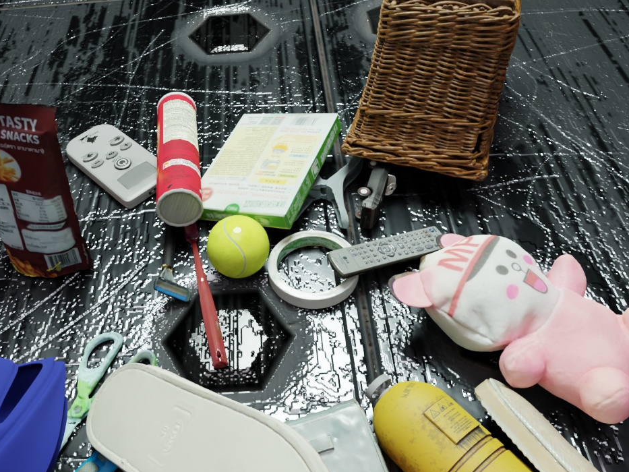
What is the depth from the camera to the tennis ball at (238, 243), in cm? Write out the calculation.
Edge pixels: (206, 245), (270, 245)
Real size across the line of sight ≈ 6.6 cm
Size in pixels = 270 − 206 = 64 px
Focal length ≈ 620 px
Depth = focal length × real size ÷ size in pixels = 620 × 6.6 ÷ 64 = 63.9 cm
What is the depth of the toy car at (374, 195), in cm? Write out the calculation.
Edge pixels: (388, 166), (360, 226)
Real size across the line of sight ≈ 7.5 cm
Size in pixels = √((388 − 360)² + (226 − 166)²) = 66 px
Depth = focal length × real size ÷ size in pixels = 620 × 7.5 ÷ 66 = 70.5 cm
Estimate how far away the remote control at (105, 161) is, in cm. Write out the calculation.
Edge pixels: (81, 133), (153, 192)
Real size across the line of sight ≈ 11.8 cm
Size in pixels = √((153 − 81)² + (192 − 133)²) = 93 px
Depth = focal length × real size ÷ size in pixels = 620 × 11.8 ÷ 93 = 78.7 cm
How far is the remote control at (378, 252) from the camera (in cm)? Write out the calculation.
Edge pixels: (329, 263), (441, 234)
Real size across the line of sight ≈ 11.9 cm
Size in pixels = √((441 − 329)² + (263 − 234)²) = 116 px
Depth = focal length × real size ÷ size in pixels = 620 × 11.9 ÷ 116 = 63.6 cm
